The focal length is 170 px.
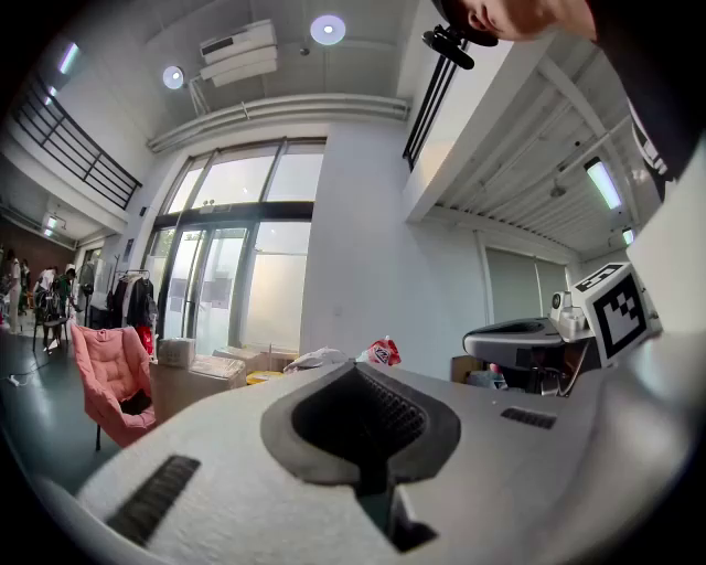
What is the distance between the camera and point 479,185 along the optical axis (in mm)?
1544

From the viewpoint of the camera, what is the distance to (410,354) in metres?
1.695

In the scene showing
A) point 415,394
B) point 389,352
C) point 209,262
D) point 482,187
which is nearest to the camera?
point 415,394

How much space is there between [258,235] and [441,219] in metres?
2.567

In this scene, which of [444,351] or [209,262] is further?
[209,262]

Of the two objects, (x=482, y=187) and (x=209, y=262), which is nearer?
(x=482, y=187)

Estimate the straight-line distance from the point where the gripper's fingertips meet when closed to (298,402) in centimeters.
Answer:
6.0

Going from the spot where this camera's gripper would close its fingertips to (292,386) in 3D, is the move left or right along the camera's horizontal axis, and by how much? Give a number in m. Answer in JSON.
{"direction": "left", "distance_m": 0.037}

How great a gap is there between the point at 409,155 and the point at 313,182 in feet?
5.178

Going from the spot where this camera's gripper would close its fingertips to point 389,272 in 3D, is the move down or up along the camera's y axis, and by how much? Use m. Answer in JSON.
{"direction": "up", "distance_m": 0.164}

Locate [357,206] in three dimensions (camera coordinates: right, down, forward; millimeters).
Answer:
(70, -953, 2011)

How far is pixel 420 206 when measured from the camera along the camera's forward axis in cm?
177.1

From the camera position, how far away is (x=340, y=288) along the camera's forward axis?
5.833 feet

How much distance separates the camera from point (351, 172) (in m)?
2.128

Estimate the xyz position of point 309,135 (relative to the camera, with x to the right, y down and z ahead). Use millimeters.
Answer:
(-844, -2879, 2586)

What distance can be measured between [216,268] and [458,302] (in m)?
3.305

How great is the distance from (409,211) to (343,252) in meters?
0.965

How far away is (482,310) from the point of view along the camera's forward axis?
1.903 m

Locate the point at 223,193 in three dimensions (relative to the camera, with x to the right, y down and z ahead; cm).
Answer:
(-219.2, -149.8, 221.2)

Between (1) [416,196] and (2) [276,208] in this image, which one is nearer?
(1) [416,196]

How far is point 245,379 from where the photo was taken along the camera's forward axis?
92.1cm

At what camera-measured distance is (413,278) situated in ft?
6.183

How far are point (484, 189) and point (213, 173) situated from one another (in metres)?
4.435

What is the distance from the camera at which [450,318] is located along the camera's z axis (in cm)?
183.1

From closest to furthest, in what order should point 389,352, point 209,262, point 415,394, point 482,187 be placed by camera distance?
point 415,394 < point 389,352 < point 482,187 < point 209,262

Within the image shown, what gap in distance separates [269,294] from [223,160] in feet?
9.971

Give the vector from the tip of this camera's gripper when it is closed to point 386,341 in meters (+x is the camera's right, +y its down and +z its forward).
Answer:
(0.224, 0.354, 0.970)
